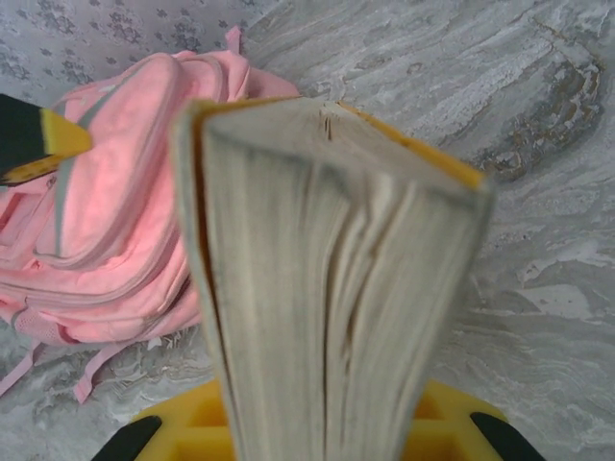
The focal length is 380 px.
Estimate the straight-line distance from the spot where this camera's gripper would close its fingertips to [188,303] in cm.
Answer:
27.1

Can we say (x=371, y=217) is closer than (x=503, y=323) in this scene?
Yes

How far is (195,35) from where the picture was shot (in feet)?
1.877

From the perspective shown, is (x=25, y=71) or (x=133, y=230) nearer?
(x=133, y=230)

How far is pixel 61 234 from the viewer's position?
0.315 meters

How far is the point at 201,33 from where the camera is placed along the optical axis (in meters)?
0.571

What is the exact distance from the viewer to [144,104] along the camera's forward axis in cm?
32.6

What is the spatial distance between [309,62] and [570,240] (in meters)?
0.331

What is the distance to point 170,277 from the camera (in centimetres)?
31.6

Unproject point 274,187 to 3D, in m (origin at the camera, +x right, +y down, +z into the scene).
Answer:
(-0.005, -0.007, 0.057)

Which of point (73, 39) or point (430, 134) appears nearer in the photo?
point (430, 134)

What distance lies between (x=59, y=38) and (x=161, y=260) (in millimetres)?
455

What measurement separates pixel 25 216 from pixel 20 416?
0.892 ft

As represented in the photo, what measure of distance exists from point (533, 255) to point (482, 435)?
8.27 inches

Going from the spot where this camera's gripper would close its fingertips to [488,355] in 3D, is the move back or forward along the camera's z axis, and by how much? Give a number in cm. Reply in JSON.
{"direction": "forward", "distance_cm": 13.2}

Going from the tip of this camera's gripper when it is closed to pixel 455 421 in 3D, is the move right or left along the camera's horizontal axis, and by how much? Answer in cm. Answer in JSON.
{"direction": "right", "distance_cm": 2.3}

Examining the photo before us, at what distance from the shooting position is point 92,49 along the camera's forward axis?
0.564 meters

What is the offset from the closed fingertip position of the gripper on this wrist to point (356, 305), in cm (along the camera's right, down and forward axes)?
(0.7, -2.3, -3.3)

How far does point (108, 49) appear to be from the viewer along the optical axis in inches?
22.34

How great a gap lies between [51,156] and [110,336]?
0.180 meters

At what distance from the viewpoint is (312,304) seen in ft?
0.195

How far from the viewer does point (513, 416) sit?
0.207 meters

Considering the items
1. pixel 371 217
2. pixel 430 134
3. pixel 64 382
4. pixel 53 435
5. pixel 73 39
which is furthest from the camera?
pixel 73 39

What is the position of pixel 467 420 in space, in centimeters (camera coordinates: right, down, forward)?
(2.6, 3.1, 6.1)

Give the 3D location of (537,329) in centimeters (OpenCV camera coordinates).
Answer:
(13.3, 5.8, 21.6)

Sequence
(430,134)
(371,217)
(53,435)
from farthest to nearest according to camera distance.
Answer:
(53,435) → (430,134) → (371,217)

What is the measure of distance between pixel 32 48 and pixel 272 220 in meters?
0.688
